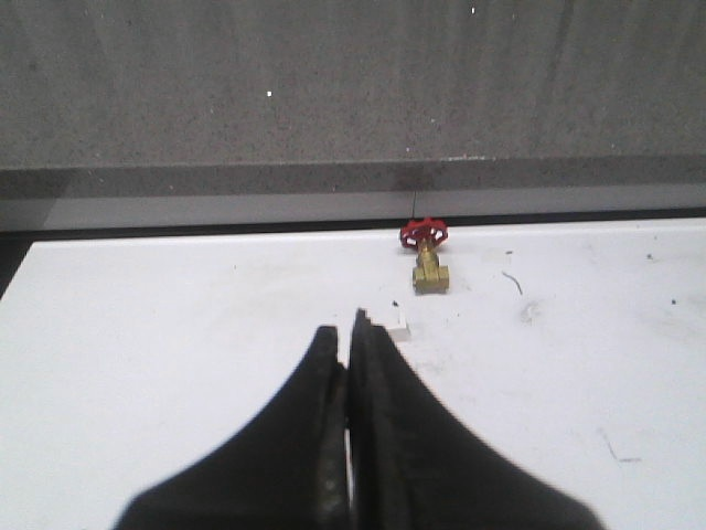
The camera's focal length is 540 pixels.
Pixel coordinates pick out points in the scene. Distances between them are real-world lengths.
Going straight from pixel <270, 299> to pixel <502, 184> covers 270 mm.
From where the picture was taken, pixel <305, 186> is about 566 mm away.
The camera sees pixel <590, 136> at a depth of 579 mm.
A straight line from pixel <590, 136> to pixel <279, 99> would be 351 mm long.
Pixel <502, 184> has a depth from the camera of 576 mm.
The depth at pixel <279, 99> is 645 mm.
For pixel <270, 299> versus pixel <13, 44>, closer to the camera is pixel <270, 299>.
Judging by eye, pixel <314, 504> is 60 mm from the camera.
